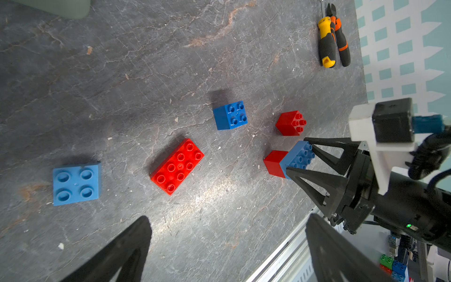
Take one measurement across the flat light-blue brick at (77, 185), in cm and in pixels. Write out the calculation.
Real span ≈ 3.3 cm
Opposite edges: (74, 165), (80, 201)
Span in the image = sqrt((80 - 74)^2 + (201 - 165)^2) = 36 px
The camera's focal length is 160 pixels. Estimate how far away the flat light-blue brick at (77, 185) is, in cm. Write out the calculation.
Depth = focal length * real span / span in the image = 160 * 3.3 / 36 = 14.7 cm
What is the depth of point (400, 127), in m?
0.143
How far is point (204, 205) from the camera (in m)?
0.235
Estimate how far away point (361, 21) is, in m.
0.553
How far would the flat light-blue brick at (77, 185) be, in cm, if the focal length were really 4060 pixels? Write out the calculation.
Depth = focal length * real span / span in the image = 4060 * 3.3 / 36 = 372.2 cm
